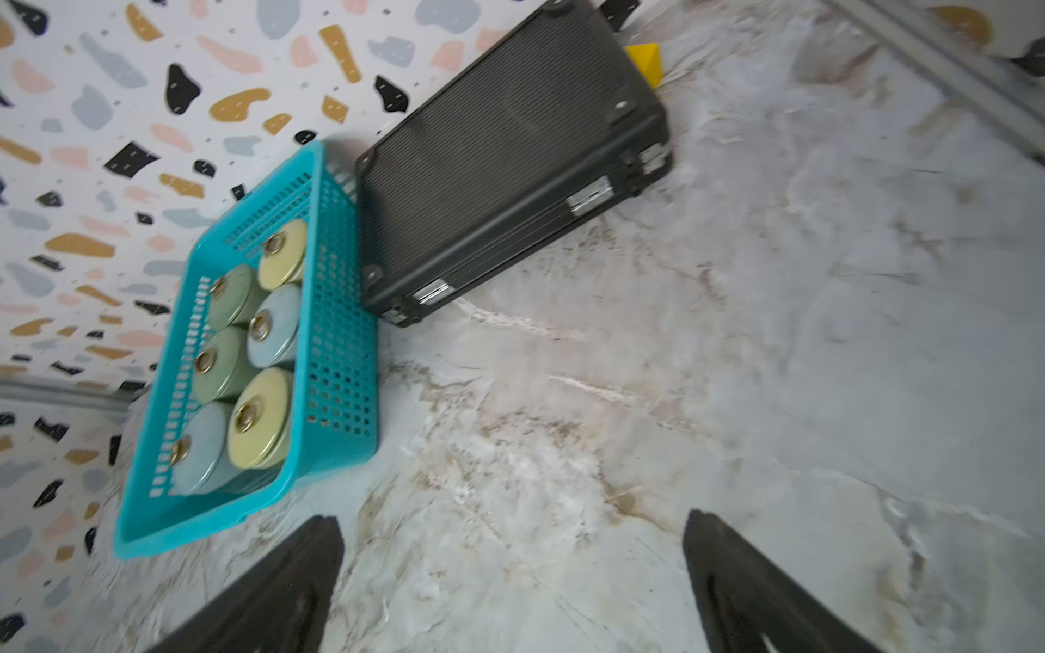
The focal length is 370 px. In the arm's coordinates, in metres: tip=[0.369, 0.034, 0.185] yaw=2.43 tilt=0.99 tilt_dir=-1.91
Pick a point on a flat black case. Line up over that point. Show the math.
Flat black case: pixel (509, 169)
Spot straight below the gripper: (650, 517)
Error right in the picture ≈ -0.063 m
Error up in the picture ≈ 0.240 m
Picture right, in the arm's axes = (cos(yaw), sin(yaw)) = (cos(2.43), sin(2.43)) = (-0.757, 0.653)
Picture up, in the arm's axes = (-sin(yaw), cos(yaw)) = (-0.653, -0.757)
Move = error right · picture right + error up · picture up = -0.063 · (-0.757, 0.653) + 0.240 · (-0.653, -0.757) = (-0.109, -0.223) m
Target = tip + move = (0.369, 0.034) + (-0.109, -0.223) = (0.260, -0.189) m
Length of the move = √((-0.109)² + (-0.223)²) = 0.248 m
Already lined up (within 0.02 m)? 0.248 ≥ 0.02, so no
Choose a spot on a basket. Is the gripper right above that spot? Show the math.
Basket: pixel (339, 339)
Spot straight below the gripper: (650, 517)
Error right in the picture ≈ -0.245 m
Error up in the picture ≈ 0.135 m
Picture right, in the arm's axes = (cos(yaw), sin(yaw)) = (cos(2.43), sin(2.43)) = (-0.757, 0.653)
Picture up, in the arm's axes = (-sin(yaw), cos(yaw)) = (-0.653, -0.757)
Move = error right · picture right + error up · picture up = -0.245 · (-0.757, 0.653) + 0.135 · (-0.653, -0.757) = (0.097, -0.262) m
Target = tip + move = (0.369, 0.034) + (0.097, -0.262) = (0.466, -0.228) m
Length of the move = √(0.097² + (-0.262)²) = 0.279 m
Lined up (within 0.02 m)? 0.279 ≥ 0.02, so no
